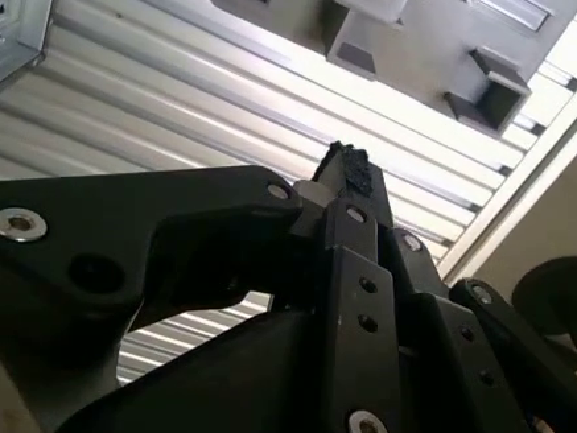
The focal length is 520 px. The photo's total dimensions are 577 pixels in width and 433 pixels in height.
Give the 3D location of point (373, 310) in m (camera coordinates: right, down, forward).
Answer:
(0.014, 0.015, 0.085)

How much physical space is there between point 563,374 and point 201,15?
0.308 metres

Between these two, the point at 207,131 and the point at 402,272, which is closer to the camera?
the point at 402,272

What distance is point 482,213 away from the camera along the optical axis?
415mm

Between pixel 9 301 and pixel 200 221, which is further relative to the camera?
pixel 200 221

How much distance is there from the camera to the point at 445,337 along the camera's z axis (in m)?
0.086

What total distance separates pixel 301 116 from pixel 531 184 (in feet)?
0.623

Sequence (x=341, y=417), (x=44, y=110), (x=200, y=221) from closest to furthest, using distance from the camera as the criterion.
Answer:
(x=341, y=417) < (x=200, y=221) < (x=44, y=110)

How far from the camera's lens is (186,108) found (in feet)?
1.230

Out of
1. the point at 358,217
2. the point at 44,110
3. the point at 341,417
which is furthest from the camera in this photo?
the point at 44,110

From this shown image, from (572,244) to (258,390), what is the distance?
1568 mm

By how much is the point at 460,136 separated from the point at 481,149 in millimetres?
21

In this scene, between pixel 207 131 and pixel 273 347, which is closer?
pixel 273 347

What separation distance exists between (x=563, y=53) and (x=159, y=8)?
26.9 centimetres

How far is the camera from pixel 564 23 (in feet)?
1.033

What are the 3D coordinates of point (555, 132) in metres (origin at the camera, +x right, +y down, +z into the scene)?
(0.199, -0.062, 0.370)

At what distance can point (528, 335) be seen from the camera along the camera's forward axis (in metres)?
0.103

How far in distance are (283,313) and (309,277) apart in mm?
20

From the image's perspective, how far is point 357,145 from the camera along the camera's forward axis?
38.5 centimetres

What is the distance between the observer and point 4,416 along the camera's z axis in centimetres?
6.9

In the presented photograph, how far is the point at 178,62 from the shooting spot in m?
0.354

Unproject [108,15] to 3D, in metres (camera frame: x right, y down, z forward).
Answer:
(-0.114, -0.129, 0.339)

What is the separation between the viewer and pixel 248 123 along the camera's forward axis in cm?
37.8
